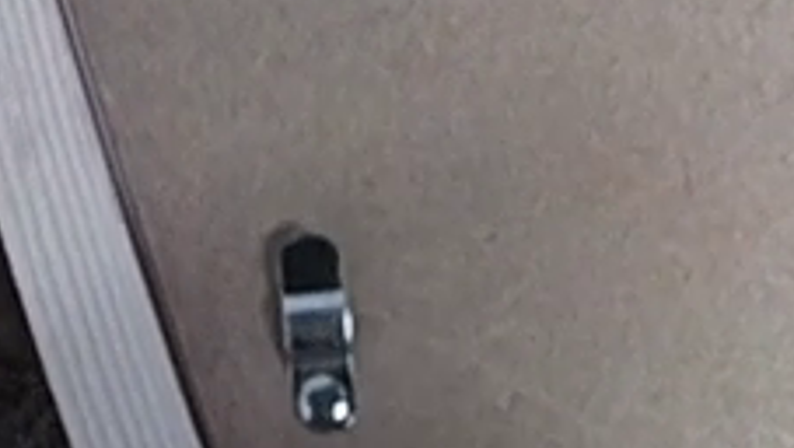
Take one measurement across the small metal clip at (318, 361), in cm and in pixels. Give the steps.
Physical size ≈ 2.4 cm
Edge pixels: (310, 234), (323, 433)
Apparent size = √((323 - 310)² + (433 - 234)²) = 199 px
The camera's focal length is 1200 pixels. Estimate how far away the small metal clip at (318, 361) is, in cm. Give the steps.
Distance = focal length · physical size / apparent size = 1200 · 2.4 / 199 = 14.5 cm
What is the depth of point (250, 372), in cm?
14.5
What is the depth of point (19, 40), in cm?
14.1
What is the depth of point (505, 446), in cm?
14.8
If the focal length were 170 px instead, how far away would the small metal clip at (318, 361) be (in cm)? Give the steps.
Distance = focal length · physical size / apparent size = 170 · 2.4 / 199 = 2.1 cm
